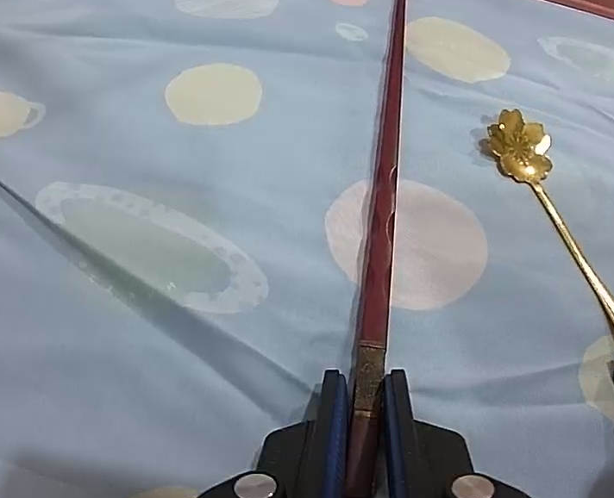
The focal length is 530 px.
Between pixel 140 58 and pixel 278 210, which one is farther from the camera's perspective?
pixel 140 58

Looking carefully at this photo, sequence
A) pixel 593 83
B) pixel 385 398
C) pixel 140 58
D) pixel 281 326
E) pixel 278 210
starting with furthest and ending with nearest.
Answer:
1. pixel 593 83
2. pixel 140 58
3. pixel 278 210
4. pixel 281 326
5. pixel 385 398

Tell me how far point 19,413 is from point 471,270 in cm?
12.9

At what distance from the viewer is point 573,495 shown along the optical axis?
4.43 inches

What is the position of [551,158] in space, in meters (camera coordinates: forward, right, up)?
(0.179, 0.090, 0.034)

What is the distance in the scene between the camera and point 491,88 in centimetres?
19.8

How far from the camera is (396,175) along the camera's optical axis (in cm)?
16.5

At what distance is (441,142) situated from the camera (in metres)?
0.177

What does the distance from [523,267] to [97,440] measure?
5.03 inches

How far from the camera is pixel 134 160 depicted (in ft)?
0.525

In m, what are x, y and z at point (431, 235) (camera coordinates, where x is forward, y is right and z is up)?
(0.154, 0.037, 0.004)

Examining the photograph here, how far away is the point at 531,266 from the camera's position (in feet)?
0.496

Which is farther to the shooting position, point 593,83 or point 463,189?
point 593,83

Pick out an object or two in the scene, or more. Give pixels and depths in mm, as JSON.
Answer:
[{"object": "dark red chopstick", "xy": [385, 170], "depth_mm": 166}, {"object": "blue spotted cloth", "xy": [157, 206], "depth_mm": 151}]

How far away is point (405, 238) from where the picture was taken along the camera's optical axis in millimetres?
153

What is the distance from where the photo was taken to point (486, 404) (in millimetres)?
126

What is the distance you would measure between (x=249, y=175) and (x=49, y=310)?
0.235 feet
